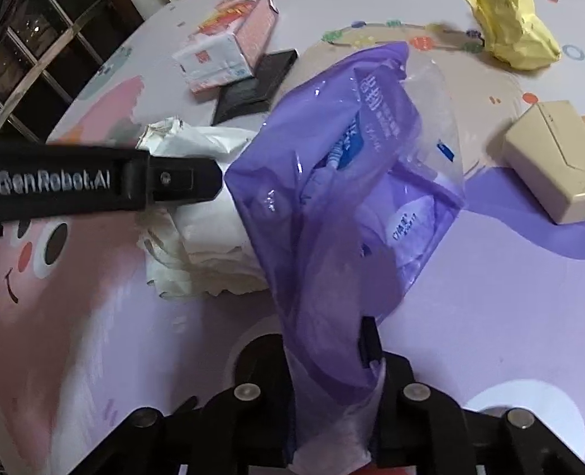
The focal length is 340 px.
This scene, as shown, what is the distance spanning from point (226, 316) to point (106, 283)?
106mm

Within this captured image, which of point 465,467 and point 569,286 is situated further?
point 569,286

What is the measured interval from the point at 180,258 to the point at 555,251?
17.2cm

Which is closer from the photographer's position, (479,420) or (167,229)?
(479,420)

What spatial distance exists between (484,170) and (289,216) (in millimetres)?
123

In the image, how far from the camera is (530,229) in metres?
0.129

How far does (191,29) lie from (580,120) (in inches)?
16.63

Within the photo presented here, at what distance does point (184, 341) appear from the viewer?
17.0 cm

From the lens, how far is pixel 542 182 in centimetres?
12.1

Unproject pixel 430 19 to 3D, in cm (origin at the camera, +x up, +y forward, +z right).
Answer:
(17.9, 22.2, 10.7)

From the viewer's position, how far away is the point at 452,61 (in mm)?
192

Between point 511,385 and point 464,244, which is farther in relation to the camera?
point 464,244

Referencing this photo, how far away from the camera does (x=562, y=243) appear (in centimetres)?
12.0

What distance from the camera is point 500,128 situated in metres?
0.157

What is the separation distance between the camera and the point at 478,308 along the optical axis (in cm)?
12.5

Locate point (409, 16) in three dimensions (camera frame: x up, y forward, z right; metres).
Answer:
(0.186, 0.232, 0.092)

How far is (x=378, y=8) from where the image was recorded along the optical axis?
251 mm

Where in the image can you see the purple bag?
(343, 195)
